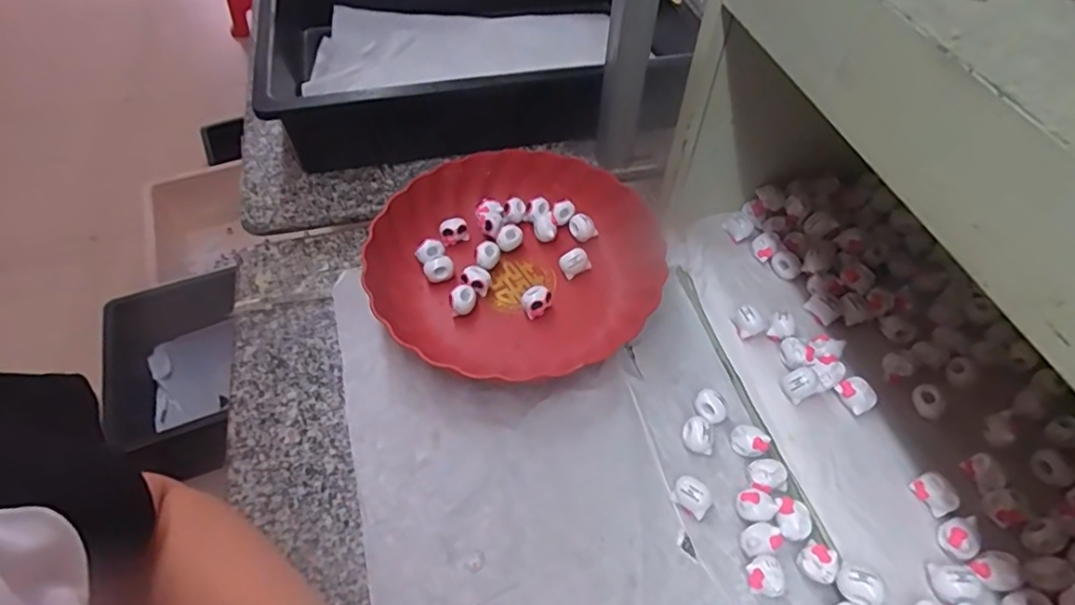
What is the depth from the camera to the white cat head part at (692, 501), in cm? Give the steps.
Edges: (675, 481), (709, 509)
Actual span across the view ≈ 3.0 cm
Apparent span = √((709 - 675)² + (509 - 481)²) = 44 px
Focal length ≈ 580 px
Distance from the camera = focal length · actual span / apparent span = 580 · 3.0 / 44 = 39.5 cm
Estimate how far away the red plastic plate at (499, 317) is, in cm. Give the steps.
Edges: (360, 274), (668, 272)
Actual span across the view ≈ 26.8 cm
Apparent span = √((668 - 360)² + (274 - 272)²) = 308 px
Distance from the camera = focal length · actual span / apparent span = 580 · 26.8 / 308 = 50.5 cm
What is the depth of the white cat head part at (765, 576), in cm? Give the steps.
Edges: (765, 555), (765, 596)
Actual span across the view ≈ 2.6 cm
Apparent span = 596 - 555 = 41 px
Distance from the camera = focal length · actual span / apparent span = 580 · 2.6 / 41 = 36.8 cm
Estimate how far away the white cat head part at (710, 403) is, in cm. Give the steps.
Edges: (711, 388), (711, 423)
Actual span across the view ≈ 2.7 cm
Apparent span = 423 - 388 = 35 px
Distance from the camera = focal length · actual span / apparent span = 580 · 2.7 / 35 = 44.7 cm
